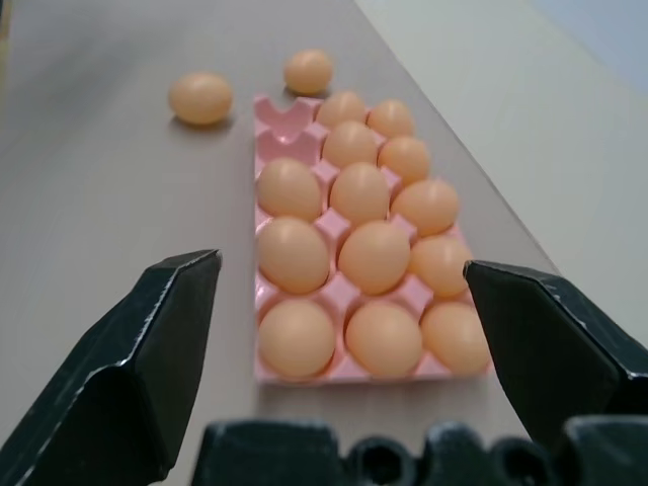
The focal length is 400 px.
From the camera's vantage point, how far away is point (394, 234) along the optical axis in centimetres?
23.5

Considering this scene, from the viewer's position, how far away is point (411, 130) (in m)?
0.339

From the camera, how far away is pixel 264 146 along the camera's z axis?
0.296m

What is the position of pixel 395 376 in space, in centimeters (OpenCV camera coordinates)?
(3.9, 6.8, 20.2)

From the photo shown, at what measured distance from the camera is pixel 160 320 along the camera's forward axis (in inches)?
2.52

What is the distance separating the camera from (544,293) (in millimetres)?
71

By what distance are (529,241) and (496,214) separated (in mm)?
34

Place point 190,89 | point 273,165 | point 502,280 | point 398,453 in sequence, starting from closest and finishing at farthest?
1. point 398,453
2. point 502,280
3. point 273,165
4. point 190,89

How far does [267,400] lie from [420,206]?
154 mm

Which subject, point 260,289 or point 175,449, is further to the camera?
point 260,289

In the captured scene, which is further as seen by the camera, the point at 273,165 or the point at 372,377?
the point at 273,165

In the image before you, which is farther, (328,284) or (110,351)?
(328,284)

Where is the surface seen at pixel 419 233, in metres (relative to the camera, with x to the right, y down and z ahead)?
(0.068, -0.006, 0.268)

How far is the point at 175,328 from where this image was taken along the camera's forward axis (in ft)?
0.228

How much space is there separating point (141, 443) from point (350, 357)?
149mm

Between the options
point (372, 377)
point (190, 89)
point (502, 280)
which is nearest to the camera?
point (502, 280)

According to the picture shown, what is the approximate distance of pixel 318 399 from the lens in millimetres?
215

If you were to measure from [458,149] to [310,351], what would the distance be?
0.914 ft

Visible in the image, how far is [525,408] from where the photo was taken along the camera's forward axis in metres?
0.077

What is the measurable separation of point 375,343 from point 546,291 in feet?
0.449

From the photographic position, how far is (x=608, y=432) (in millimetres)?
49

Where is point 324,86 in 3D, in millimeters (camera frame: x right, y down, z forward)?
(6, -149, 381)

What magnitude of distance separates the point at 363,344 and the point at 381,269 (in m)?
0.046
